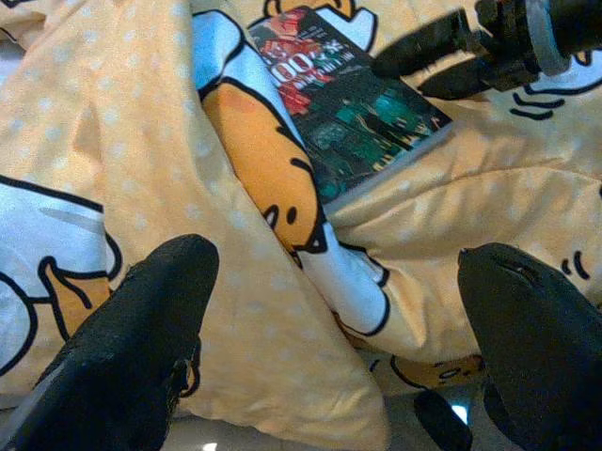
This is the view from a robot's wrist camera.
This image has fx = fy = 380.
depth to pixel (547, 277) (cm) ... 7.8
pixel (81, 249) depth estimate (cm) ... 28.0
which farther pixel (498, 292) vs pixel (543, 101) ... pixel (543, 101)
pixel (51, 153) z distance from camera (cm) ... 29.0
